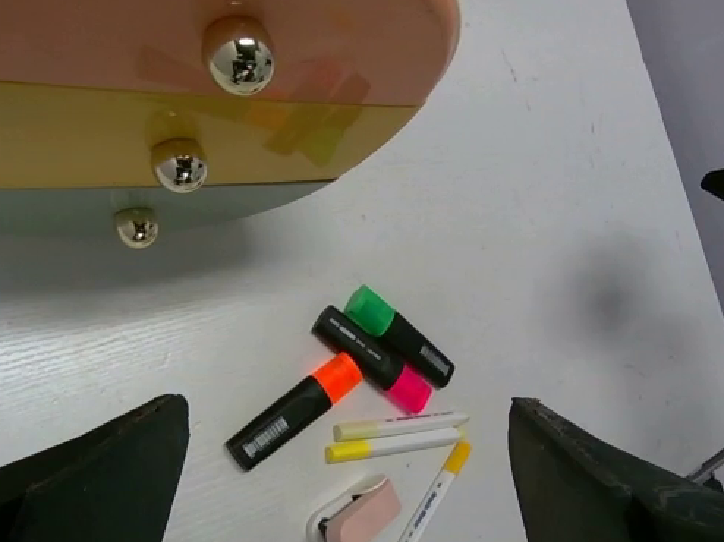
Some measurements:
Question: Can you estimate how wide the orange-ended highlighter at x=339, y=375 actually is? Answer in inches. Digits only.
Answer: 1.0

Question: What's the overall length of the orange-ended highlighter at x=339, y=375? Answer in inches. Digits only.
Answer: 4.2

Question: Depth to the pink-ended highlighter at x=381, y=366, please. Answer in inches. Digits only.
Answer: 16.8

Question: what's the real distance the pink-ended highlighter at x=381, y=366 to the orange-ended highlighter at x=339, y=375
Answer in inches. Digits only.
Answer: 1.5

